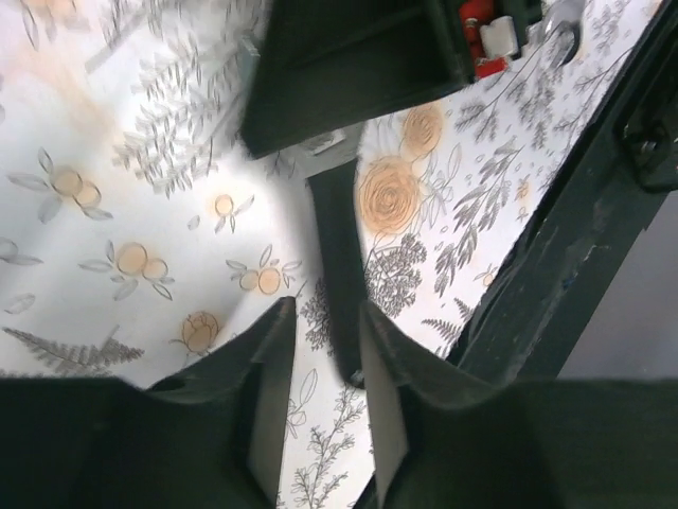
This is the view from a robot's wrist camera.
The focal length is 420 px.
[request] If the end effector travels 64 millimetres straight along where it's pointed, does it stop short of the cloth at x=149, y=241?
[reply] Nope.
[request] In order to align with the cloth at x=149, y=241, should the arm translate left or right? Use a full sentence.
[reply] To reach the cloth at x=149, y=241, the hand has to go left.
